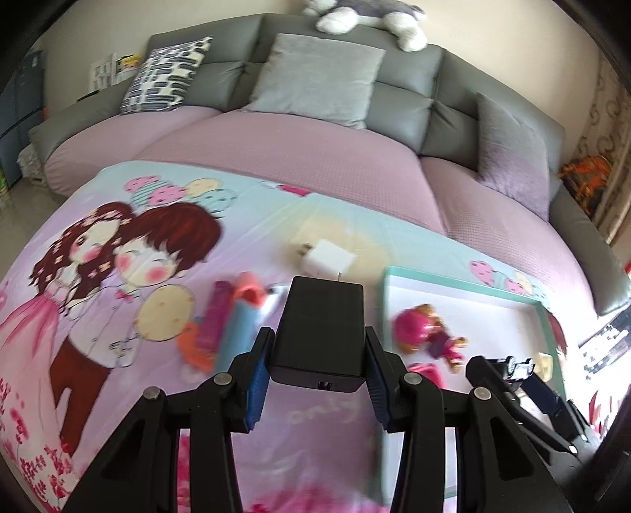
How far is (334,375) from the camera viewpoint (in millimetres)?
94

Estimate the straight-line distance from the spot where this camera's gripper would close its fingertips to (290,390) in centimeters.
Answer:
8.6

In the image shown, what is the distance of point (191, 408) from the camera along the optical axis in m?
0.066

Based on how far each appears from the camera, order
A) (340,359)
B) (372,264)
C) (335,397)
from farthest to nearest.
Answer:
(372,264)
(335,397)
(340,359)

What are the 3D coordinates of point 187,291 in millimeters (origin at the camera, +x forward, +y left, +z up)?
(222, 129, -20)

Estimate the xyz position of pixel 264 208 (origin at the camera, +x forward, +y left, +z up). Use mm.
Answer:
(323, 69, 88)

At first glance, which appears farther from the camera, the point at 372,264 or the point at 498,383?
the point at 372,264

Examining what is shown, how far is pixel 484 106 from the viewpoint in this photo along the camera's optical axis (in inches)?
22.47

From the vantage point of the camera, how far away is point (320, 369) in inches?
3.71

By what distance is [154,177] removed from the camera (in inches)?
13.26

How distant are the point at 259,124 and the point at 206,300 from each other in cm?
55.5

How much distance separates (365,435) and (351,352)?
0.124m

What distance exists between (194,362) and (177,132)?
0.654 m

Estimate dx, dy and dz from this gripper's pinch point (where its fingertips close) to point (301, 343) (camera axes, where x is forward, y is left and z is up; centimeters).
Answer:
(-2.9, 0.6, 0.4)

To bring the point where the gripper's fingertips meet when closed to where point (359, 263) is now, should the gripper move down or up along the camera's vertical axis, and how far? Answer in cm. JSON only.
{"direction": "up", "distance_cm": 4.4}

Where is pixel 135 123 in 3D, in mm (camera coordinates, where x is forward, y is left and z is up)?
(581, 661, 546)

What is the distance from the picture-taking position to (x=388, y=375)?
0.264 feet

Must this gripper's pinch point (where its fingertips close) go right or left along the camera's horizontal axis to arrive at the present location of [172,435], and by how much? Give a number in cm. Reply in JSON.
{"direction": "left", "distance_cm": 4.8}

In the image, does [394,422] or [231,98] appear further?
[231,98]

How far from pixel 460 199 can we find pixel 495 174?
11.41 inches

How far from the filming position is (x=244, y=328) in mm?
160

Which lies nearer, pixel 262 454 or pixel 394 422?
pixel 394 422

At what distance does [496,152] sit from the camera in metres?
0.577

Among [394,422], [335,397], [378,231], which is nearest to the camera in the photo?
[394,422]

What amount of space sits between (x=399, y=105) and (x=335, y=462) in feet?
3.236

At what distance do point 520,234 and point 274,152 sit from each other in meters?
0.635

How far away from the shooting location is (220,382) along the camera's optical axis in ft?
0.243
